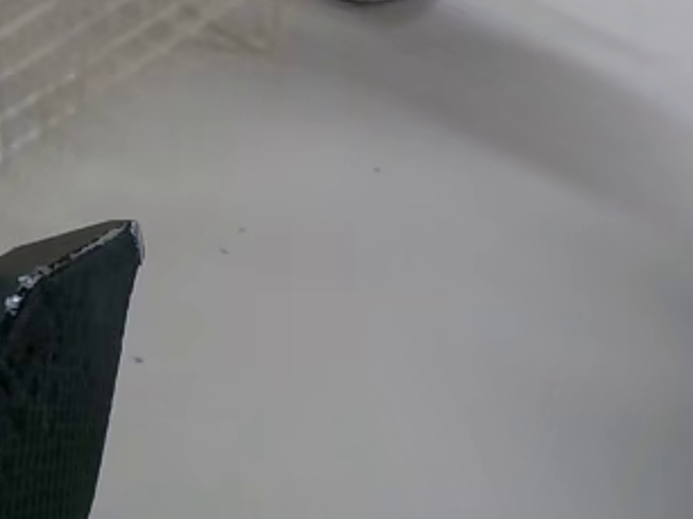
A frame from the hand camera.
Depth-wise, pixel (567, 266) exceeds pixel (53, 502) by 207 mm.
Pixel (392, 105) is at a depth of 307 mm.
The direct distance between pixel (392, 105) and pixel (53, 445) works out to 243 mm.
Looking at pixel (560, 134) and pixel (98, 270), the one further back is pixel (560, 134).
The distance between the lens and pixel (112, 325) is 90 mm.
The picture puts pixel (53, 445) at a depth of 77 mm.
